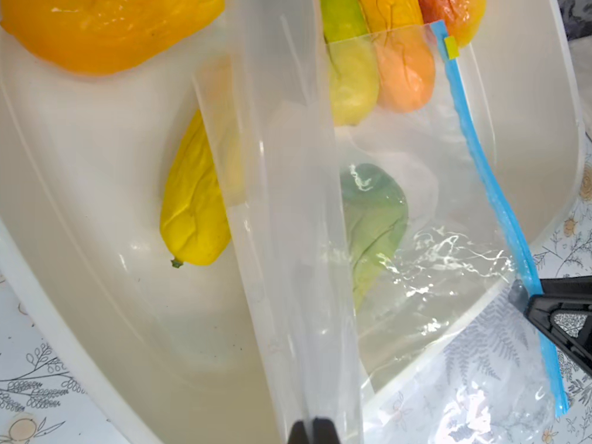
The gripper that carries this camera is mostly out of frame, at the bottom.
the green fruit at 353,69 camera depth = 9.3 in
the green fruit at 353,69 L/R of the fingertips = Right
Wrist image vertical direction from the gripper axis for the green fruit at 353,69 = Up
